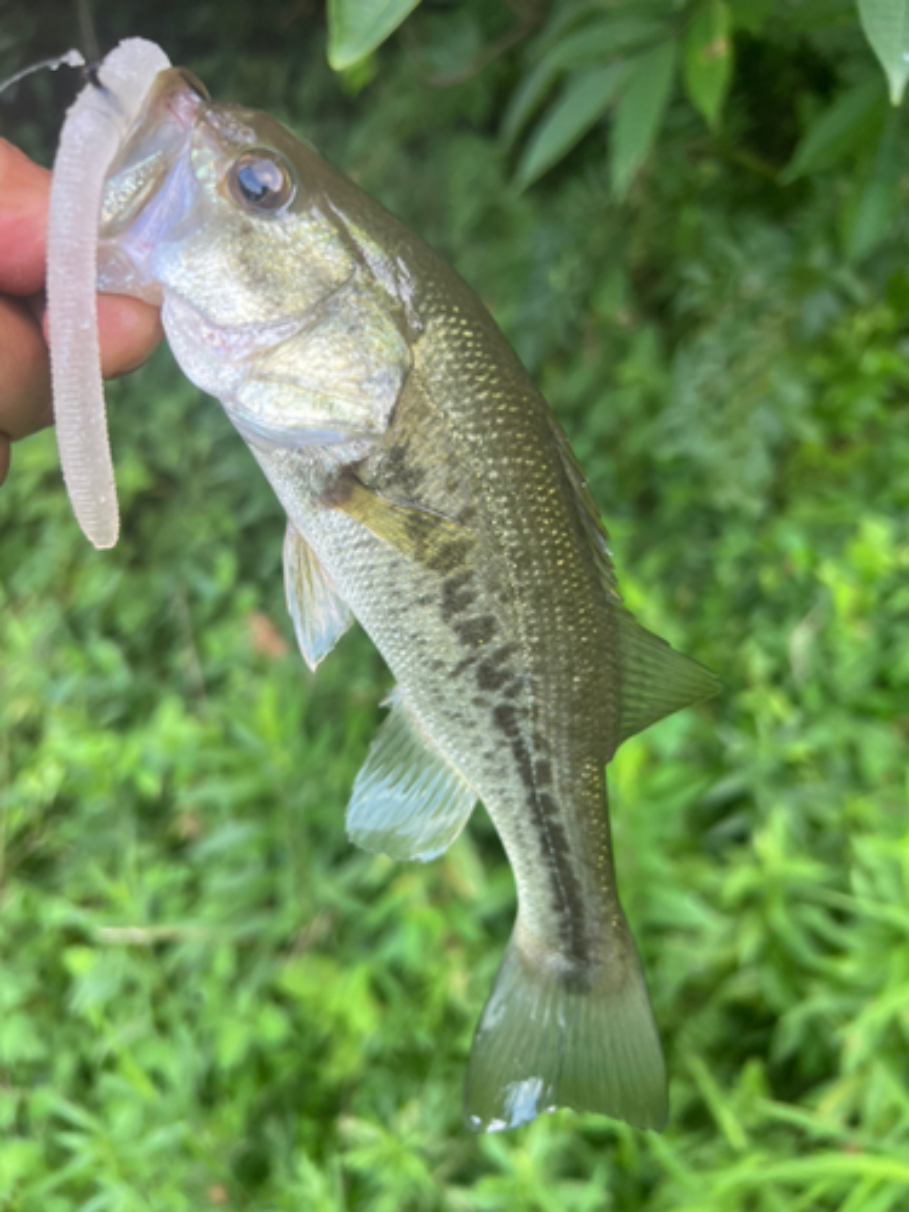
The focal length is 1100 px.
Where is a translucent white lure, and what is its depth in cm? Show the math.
Position in the image: (78, 277)
Edges: (83, 529), (127, 39)
Size in the image = √((127 - 83)² + (529 - 39)²) = 492 px
Real size ≈ 10.2 cm
Distance from the camera = focal length × real size / size in the image = 1100 × 10.2 / 492 = 22.8 cm
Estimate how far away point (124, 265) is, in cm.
25.2
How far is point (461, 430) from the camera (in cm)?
26.3
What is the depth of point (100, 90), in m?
0.229
